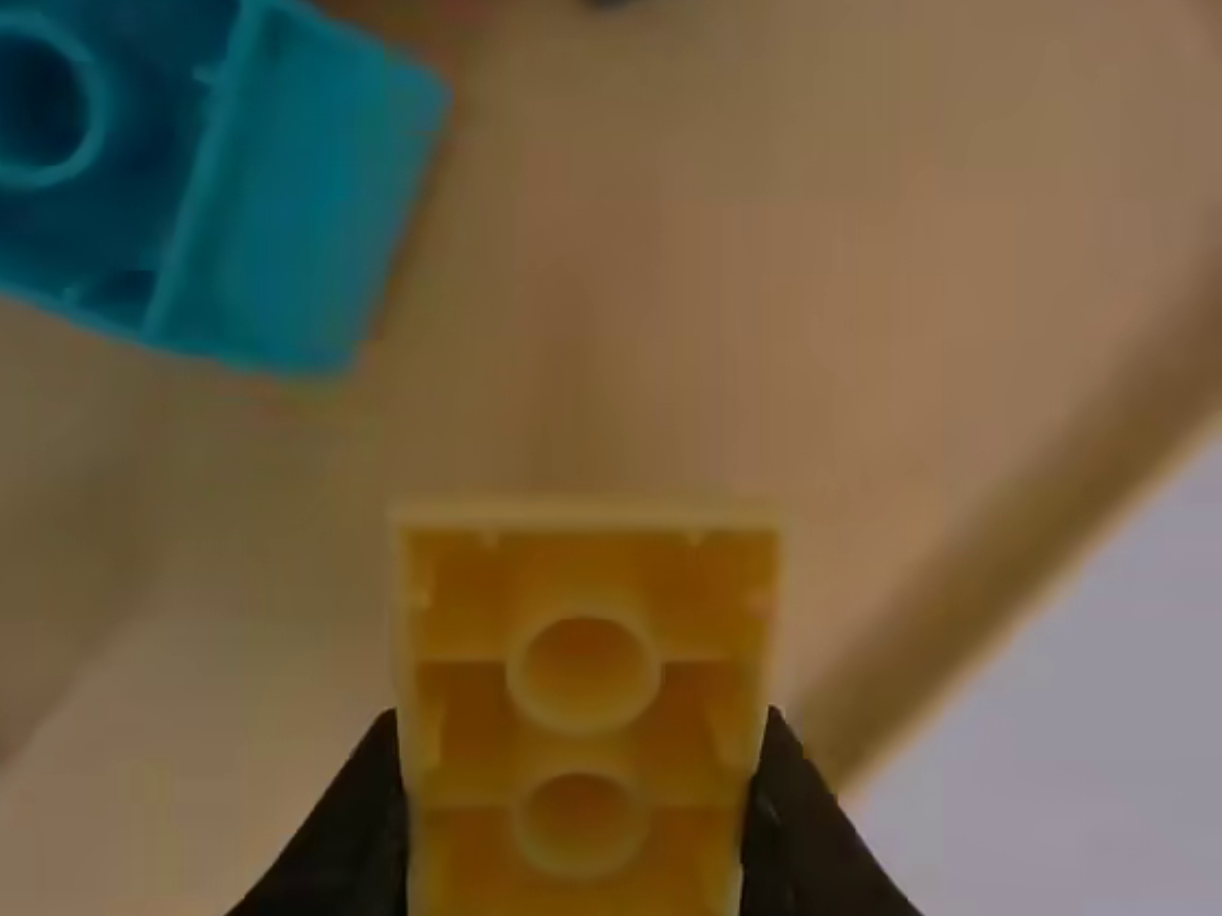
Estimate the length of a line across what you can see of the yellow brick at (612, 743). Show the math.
Real size ≈ 3.0 cm
Edge pixels: (400, 741), (757, 745)
Size in the image = √((757 − 400)² + (745 − 741)²) = 357 px
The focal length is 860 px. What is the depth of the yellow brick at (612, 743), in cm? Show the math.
Depth = focal length × real size ÷ size in the image = 860 × 3.0 ÷ 357 = 7.2 cm
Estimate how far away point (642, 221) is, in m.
0.103
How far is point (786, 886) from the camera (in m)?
0.061
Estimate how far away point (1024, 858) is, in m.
0.144
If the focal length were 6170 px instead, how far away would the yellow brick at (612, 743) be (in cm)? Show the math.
Depth = focal length × real size ÷ size in the image = 6170 × 3.0 ÷ 357 = 51.8 cm
